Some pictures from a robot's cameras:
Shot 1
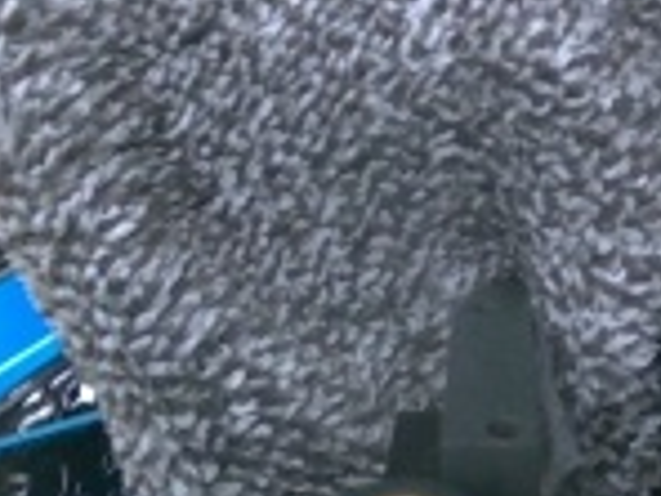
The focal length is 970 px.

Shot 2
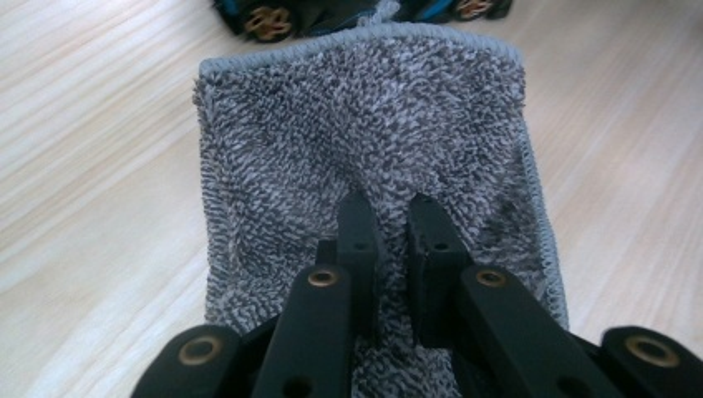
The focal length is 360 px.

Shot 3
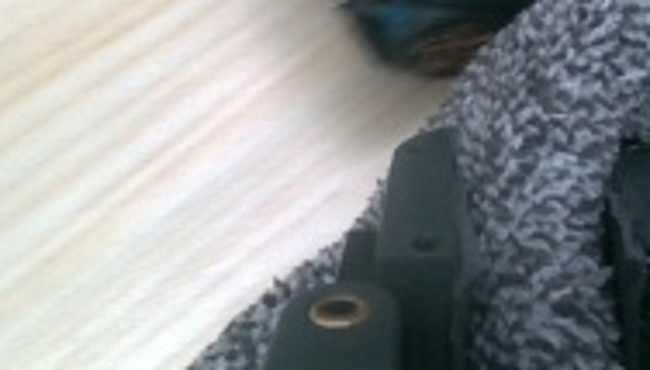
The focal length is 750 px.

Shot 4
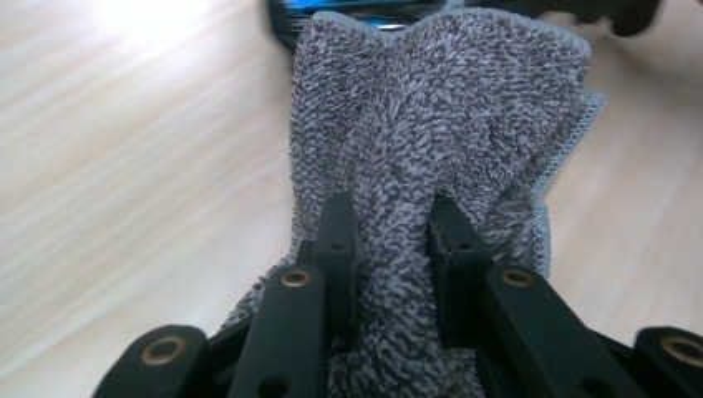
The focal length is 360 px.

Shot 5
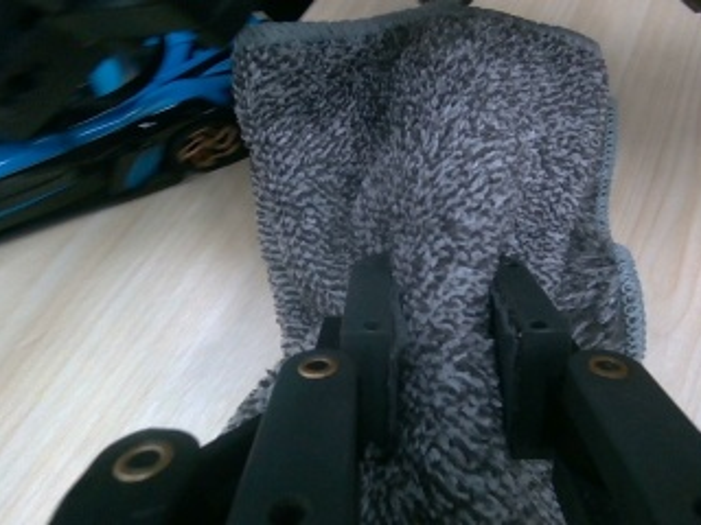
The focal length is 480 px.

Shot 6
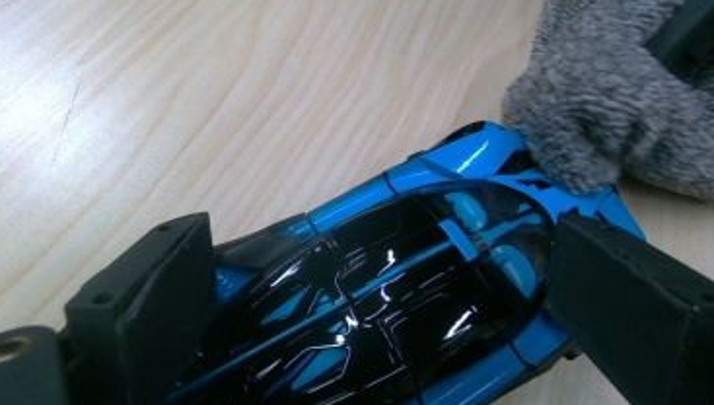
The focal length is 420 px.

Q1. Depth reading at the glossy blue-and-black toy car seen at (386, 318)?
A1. 9 cm

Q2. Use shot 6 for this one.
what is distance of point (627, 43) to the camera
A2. 13 cm

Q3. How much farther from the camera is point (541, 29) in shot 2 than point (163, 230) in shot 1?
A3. 8 cm

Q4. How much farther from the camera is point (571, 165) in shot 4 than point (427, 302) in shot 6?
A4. 9 cm

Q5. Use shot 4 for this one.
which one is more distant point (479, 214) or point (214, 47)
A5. point (214, 47)

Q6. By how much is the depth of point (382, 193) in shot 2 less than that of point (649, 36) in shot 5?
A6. 10 cm

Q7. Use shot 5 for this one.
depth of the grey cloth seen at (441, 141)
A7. 9 cm

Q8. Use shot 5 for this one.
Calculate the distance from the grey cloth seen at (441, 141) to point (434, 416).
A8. 5 cm

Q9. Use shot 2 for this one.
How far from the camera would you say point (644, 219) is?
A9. 15 cm

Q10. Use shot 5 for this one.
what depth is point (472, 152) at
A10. 9 cm

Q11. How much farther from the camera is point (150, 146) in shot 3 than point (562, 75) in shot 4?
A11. 5 cm

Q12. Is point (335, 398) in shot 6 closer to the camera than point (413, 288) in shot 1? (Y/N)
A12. Y

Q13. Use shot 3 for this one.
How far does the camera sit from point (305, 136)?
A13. 15 cm

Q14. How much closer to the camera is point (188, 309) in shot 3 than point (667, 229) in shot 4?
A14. 4 cm

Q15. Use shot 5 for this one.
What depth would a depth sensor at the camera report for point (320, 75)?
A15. 11 cm

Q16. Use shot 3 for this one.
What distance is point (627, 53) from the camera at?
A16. 8 cm

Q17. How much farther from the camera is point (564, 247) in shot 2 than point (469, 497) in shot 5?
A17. 7 cm

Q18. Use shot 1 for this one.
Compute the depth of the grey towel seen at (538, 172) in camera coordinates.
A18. 10 cm

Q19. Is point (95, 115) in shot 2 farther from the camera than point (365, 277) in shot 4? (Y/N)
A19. Y

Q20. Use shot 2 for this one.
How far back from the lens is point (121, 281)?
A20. 12 cm

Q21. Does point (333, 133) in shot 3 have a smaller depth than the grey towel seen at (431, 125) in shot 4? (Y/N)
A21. N

